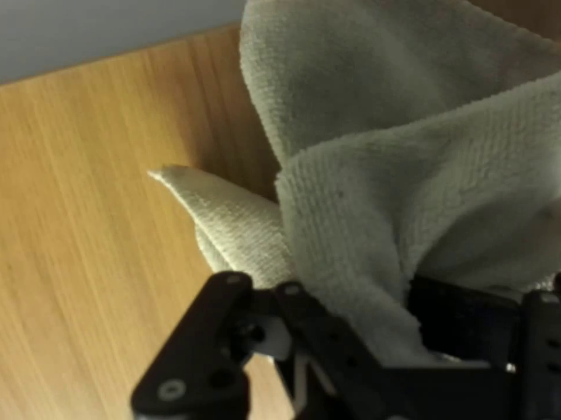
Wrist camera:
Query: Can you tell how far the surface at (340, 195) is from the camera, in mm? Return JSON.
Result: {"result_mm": 124}
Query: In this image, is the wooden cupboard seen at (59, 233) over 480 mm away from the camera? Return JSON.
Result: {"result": false}
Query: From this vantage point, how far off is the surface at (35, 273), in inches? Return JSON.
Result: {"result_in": 8.2}
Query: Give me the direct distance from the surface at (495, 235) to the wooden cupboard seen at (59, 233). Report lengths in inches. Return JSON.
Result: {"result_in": 7.1}
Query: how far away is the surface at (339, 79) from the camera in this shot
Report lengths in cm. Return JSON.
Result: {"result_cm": 14.2}
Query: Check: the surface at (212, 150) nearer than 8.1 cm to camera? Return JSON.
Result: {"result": false}
